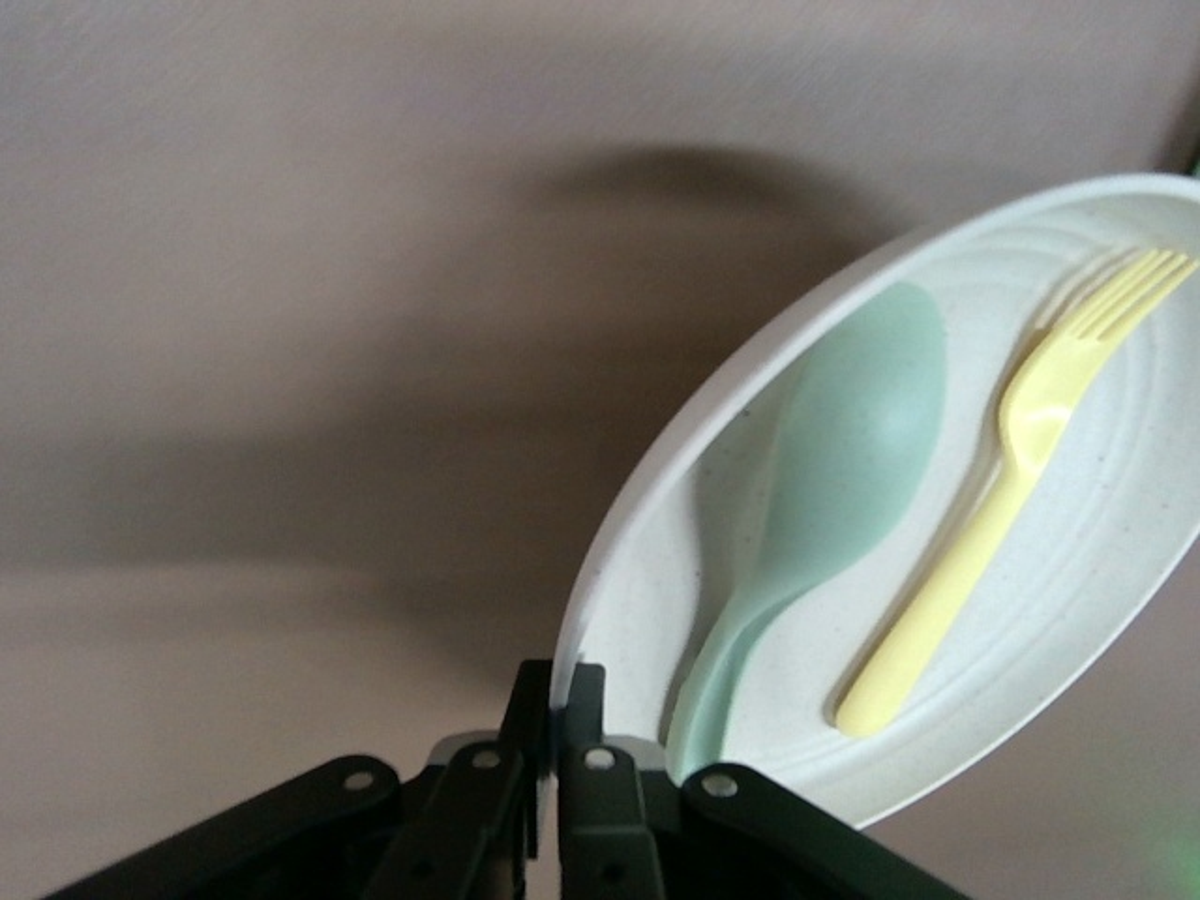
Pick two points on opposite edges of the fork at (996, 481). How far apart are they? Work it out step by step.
Physical span ≈ 14.2 cm
Edge pixels: (835, 723), (1149, 254)
Span in pixels = √((1149 − 835)² + (723 − 254)²) = 564 px
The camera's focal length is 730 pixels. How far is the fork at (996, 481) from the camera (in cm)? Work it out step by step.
Depth = focal length × physical span ÷ span in pixels = 730 × 14.2 ÷ 564 = 18.4 cm
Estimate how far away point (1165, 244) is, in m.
0.150
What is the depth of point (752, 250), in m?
0.203
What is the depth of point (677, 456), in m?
0.115
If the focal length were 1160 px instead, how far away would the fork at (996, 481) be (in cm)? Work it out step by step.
Depth = focal length × physical span ÷ span in pixels = 1160 × 14.2 ÷ 564 = 29.2 cm
